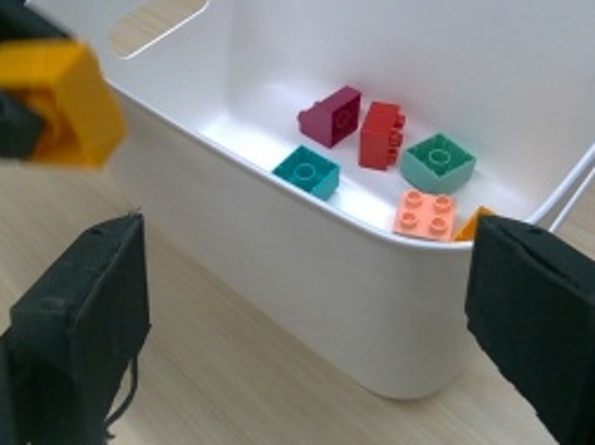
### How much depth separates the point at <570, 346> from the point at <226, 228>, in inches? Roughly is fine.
6 inches

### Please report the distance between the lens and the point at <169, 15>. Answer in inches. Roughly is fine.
20 inches

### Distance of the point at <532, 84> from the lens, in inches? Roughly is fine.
11 inches

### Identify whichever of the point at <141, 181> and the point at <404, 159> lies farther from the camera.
The point at <404, 159>

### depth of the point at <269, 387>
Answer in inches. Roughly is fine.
11 inches

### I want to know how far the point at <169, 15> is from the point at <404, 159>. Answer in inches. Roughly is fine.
12 inches

